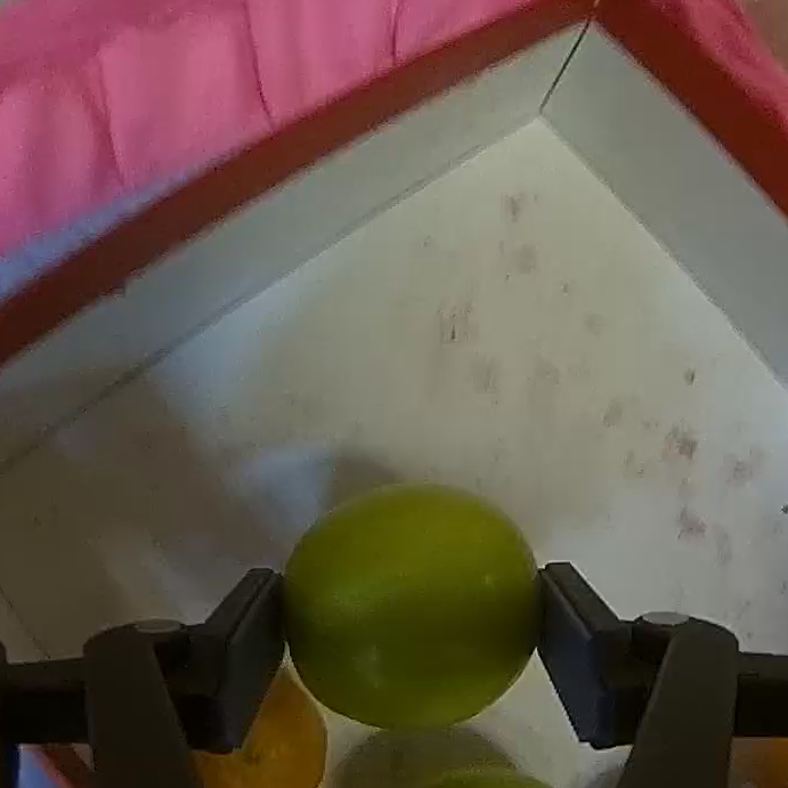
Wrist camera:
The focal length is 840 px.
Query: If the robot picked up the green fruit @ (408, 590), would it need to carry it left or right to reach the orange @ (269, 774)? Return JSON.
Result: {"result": "left"}
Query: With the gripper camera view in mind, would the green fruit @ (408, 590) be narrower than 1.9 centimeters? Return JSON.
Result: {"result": false}
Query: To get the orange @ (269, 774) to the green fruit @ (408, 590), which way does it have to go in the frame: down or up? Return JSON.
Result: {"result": "up"}
